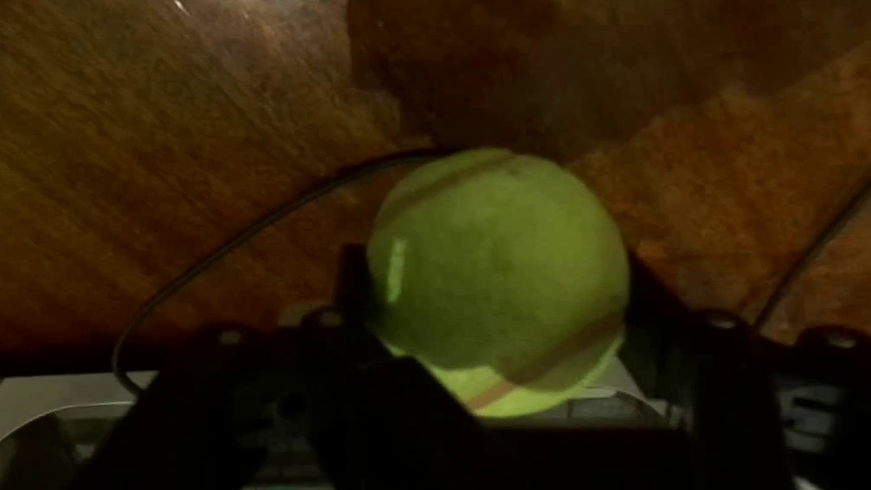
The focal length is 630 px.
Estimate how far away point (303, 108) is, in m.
0.216
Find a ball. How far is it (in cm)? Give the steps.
Location: (499, 247)
Endpoints: (388, 192), (610, 360)
Size in pixels = √((610 - 388)² + (360 - 192)²) = 278 px
Physical size ≈ 6.1 cm
Depth = focal length · physical size / size in pixels = 630 · 6.1 / 278 = 13.8 cm
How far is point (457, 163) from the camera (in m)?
0.142
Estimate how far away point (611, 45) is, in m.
0.200
